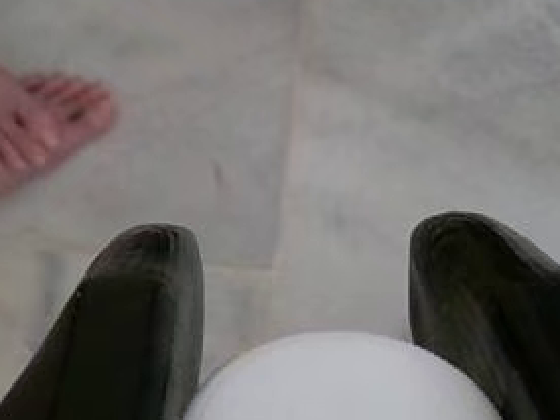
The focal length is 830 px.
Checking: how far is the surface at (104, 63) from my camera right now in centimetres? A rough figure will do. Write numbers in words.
Seventy-four centimetres
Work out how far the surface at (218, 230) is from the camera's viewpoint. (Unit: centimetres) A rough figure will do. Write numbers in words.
Sixty-nine centimetres
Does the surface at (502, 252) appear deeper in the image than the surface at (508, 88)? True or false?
False
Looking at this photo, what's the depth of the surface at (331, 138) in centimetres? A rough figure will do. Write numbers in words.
Sixty-nine centimetres
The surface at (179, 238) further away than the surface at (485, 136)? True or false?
False
